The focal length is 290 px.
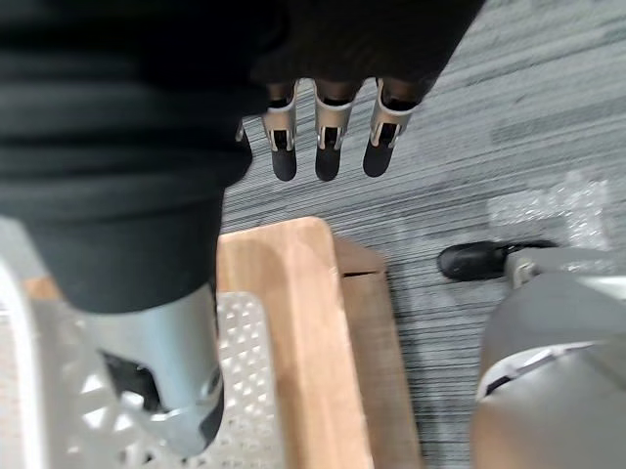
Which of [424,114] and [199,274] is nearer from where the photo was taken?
[199,274]

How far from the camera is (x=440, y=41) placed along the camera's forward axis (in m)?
0.06

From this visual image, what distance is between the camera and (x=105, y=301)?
2.25 inches

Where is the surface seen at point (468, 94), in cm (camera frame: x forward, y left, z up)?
(58.6, -32.3, 30.2)

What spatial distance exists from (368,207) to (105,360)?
61.1 cm

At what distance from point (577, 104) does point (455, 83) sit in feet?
0.70

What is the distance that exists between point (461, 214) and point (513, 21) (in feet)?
1.27

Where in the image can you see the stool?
(292, 321)

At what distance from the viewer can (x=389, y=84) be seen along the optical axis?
101 mm

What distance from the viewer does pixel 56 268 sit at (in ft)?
0.18

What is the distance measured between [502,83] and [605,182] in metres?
0.26

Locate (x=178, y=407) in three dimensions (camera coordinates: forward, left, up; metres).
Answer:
(0.074, 0.032, -0.041)

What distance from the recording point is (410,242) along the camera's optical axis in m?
0.61

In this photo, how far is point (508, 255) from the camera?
47.2 cm

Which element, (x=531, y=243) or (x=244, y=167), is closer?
(x=244, y=167)

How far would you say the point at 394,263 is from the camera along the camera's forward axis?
2.026 ft

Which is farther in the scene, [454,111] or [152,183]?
[454,111]

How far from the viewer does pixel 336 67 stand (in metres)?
0.07
